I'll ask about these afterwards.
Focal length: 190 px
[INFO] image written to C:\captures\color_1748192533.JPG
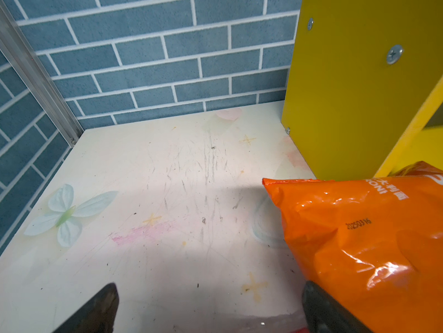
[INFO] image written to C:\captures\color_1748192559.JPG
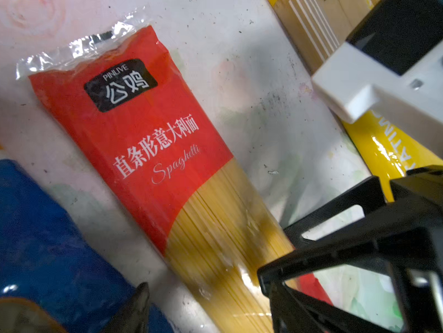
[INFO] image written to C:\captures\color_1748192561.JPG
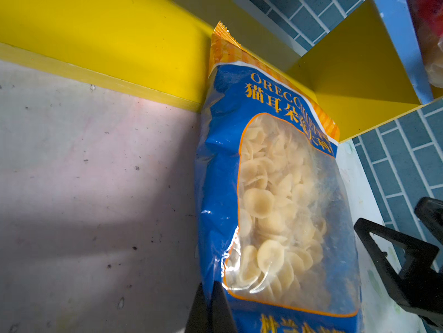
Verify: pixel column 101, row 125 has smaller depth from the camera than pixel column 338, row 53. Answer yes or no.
yes
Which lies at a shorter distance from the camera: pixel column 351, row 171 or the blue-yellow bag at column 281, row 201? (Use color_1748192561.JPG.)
the blue-yellow bag at column 281, row 201
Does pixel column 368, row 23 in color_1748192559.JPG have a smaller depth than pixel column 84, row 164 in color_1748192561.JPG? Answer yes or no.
yes
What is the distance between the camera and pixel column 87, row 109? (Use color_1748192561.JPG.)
12.3 cm
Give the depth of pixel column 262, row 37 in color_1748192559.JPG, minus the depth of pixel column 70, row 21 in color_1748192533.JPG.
-11.6 cm
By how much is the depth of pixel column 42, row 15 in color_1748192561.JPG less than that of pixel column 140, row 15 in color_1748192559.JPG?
4.0 cm
